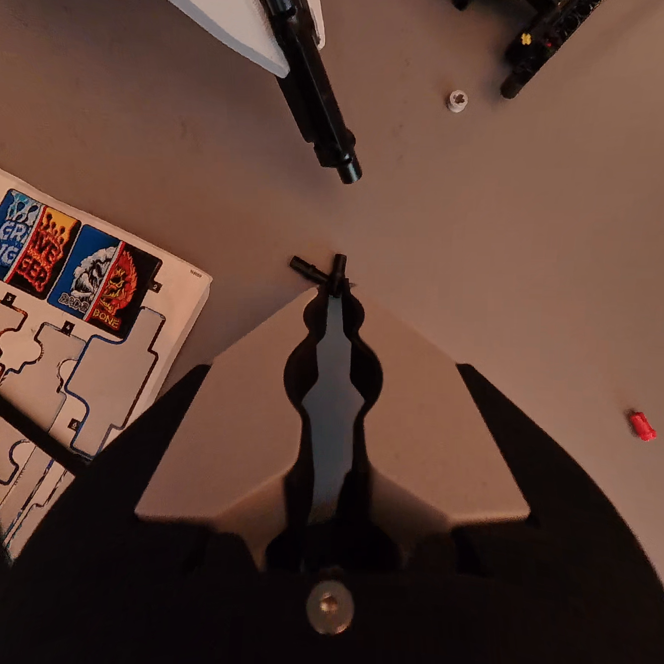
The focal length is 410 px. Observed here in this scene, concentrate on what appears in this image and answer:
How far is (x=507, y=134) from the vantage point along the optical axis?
0.17m

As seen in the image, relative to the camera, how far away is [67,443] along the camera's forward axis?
0.476 ft

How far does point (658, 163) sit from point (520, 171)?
0.06m

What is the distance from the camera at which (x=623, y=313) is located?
0.16m

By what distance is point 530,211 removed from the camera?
163 millimetres

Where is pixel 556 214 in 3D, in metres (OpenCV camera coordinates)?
(0.091, -0.048, 0.164)

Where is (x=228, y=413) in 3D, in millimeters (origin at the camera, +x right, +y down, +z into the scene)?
(-21, 16, 82)

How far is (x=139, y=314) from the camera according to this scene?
14.8 cm

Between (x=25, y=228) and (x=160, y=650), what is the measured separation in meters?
0.16

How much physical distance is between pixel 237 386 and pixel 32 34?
6.90 inches

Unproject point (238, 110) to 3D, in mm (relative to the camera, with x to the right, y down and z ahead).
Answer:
(-37, -88, 160)

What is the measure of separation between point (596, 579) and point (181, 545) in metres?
0.06

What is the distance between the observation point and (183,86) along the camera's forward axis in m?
0.16

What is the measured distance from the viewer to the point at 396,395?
8.6 cm

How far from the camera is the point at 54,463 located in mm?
144

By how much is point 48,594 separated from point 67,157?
0.16m

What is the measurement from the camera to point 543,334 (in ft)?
0.52

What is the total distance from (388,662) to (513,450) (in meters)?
0.04
